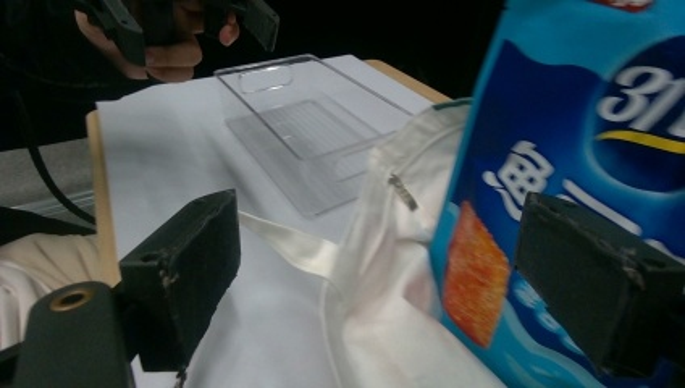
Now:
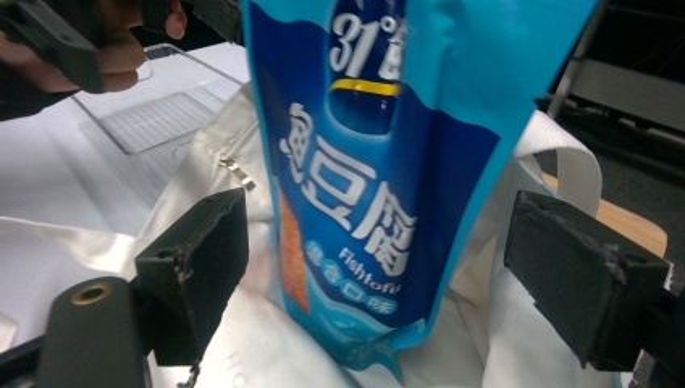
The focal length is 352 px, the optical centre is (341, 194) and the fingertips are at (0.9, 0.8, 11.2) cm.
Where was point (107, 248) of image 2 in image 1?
[316, 251]
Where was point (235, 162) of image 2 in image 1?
[401, 181]
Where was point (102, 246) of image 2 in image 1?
[311, 249]
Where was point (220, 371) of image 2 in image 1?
out of view
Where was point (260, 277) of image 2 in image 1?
[424, 300]
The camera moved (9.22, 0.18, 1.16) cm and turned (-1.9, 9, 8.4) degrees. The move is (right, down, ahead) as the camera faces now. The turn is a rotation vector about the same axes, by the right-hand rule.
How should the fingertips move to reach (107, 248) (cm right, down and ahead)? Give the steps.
In image 1: (316, 251)
Lens distortion: small
Corrected for the turn = (316, 251) rotated by (1.9, -9, -8.4) degrees = (268, 247)
Shift in x = 268 - 107 = 161 px
Pixels from centre = 268 - 341 = -73 px
Depth = (focal length · move right - pixels from centre · move ahead) / shift = (352 · 9.22 - (-73) · 1.16) / 161 = (3245.44 - (-84.68)) / 161 = 3330.12 / 161 = 20.7 cm
Right of the camera = (x - centre x) · depth / focal length = (107 - 341) · 20.7 / 352 = -13.8 cm
Down from the camera = (y - centre y) · depth / focal length = (248 - 194) · 20.7 / 352 = 3.2 cm
Offset = (right, down, depth) - fingertips = (-13.8, 3.2, 20.7) - (0.9, 0.8, 11.2) = (-14.7, 2.4, 9.5) cm
Between the fingers? no
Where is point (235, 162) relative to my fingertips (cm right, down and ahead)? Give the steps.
In image 1: (401, 181)
Lens distortion: small
Corrected for the turn = (401, 181) rotated by (1.9, -9, -8.4) degrees = (342, 165)
Shift in x = 342 - 235 = 107 px
Pixels from centre = 342 - 341 = 1 px
Depth = (focal length · move right - pixels from centre · move ahead) / shift = (352 · 9.22 - 1 · 1.16) / 107 = (3245.44 - 1.16) / 107 = 3244.28 / 107 = 30.3 cm
Right of the camera = (x - centre x) · depth / focal length = (235 - 341) · 30.3 / 352 = -9.1 cm
Down from the camera = (y - centre y) · depth / focal length = (162 - 194) · 30.3 / 352 = -2.8 cm
Offset = (right, down, depth) - fingertips = (-9.1, -2.8, 30.3) - (0.9, 0.8, 11.2) = (-10.0, -3.6, 19.1) cm
Between the fingers? no
